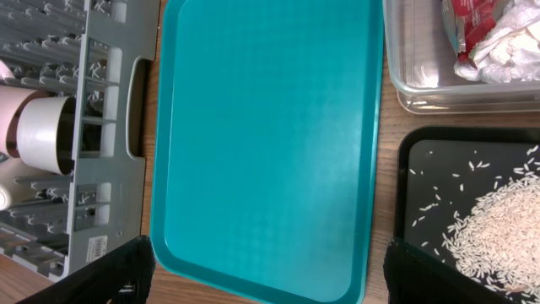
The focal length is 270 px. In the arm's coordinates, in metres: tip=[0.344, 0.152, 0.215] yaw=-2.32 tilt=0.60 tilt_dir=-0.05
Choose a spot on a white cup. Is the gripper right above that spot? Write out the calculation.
White cup: pixel (47, 116)
Where the gripper would land: (351, 186)
Error right in the image ≈ -0.373 m
Error up in the image ≈ 0.084 m
Image right, in the arm's axes = (cos(yaw), sin(yaw)) = (cos(-2.32), sin(-2.32)) = (-0.681, -0.732)
Image up, in the arm's axes = (-sin(yaw), cos(yaw)) = (0.732, -0.681)
Move = error right × image right + error up × image up = -0.373 × (-0.681, -0.732) + 0.084 × (0.732, -0.681) = (0.316, 0.216) m
New position = tip + move = (0.344, 0.152) + (0.316, 0.216) = (0.660, 0.368) m
Length of the move = √(0.316² + 0.216²) = 0.383 m
Lined up (within 0.02 m)? 0.383 ≥ 0.02, so no
